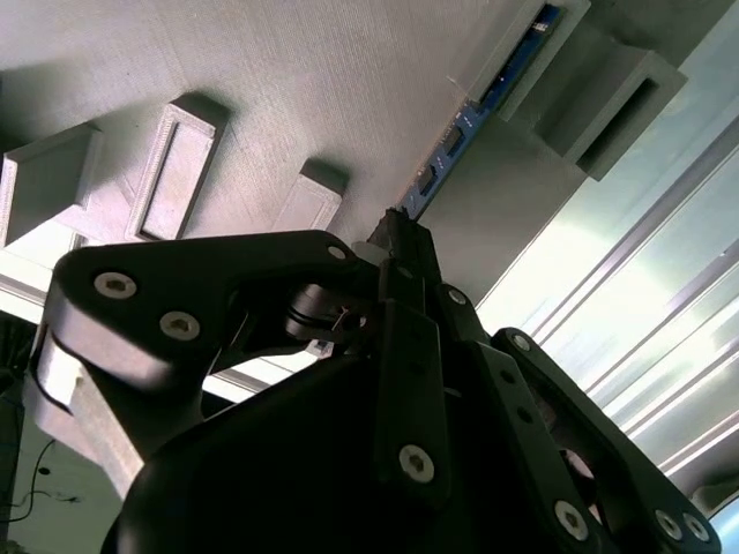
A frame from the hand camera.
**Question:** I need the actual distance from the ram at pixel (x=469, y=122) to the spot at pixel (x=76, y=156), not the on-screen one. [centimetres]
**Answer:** ~13.6 centimeters

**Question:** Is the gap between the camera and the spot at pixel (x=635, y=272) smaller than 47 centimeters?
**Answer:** yes

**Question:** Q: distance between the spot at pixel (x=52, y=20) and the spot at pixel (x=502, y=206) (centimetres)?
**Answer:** ~16.3 centimeters

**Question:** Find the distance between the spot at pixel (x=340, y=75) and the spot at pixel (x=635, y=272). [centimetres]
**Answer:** ~14.3 centimeters

